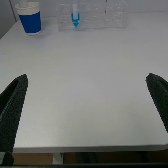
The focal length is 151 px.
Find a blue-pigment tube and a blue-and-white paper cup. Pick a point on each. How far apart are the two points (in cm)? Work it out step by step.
Blue-pigment tube: pixel (75, 14), depth ≈ 51.0 cm
Blue-and-white paper cup: pixel (30, 18), depth ≈ 48.0 cm
Offset across the image ≈ 14.7 cm
Depth offset = 51.0 − 48.0 = 3.0 cm
Distance = √(offset across the image² + depth offset²) = √(14.7² + 3.0²) = 15.0 cm
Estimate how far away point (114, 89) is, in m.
0.300
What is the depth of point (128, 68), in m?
0.349
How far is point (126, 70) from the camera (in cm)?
34.5
